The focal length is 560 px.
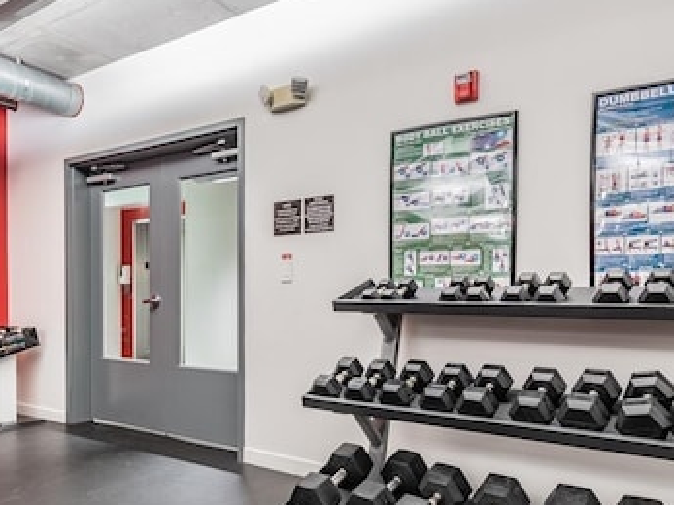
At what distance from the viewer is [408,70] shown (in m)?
3.15

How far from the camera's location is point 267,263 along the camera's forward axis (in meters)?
3.62

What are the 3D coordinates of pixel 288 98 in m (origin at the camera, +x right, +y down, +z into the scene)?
(-0.30, -0.92, 3.48)

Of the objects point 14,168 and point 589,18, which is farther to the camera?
point 14,168

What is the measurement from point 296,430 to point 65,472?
5.00 feet

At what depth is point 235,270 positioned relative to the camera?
407cm

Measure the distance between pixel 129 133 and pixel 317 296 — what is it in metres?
2.23

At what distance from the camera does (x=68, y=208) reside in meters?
4.80

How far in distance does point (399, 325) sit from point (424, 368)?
326mm

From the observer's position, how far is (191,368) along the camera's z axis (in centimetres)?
419

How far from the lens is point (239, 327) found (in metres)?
3.76

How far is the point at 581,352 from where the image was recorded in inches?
101

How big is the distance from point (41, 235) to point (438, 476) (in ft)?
13.8

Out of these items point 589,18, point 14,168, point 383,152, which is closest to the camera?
point 589,18

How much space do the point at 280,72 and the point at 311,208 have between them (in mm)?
917

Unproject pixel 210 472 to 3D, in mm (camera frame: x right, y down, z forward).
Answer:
(-823, 1437, 3437)

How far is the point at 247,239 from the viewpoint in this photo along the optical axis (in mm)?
3733

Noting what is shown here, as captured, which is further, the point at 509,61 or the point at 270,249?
the point at 270,249

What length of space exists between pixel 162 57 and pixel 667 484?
4165 mm

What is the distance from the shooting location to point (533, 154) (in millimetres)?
2757

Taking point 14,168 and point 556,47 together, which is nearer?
point 556,47

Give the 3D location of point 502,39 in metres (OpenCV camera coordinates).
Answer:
(0.80, -1.02, 2.89)

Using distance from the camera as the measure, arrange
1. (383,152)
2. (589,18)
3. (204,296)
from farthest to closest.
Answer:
(204,296), (383,152), (589,18)
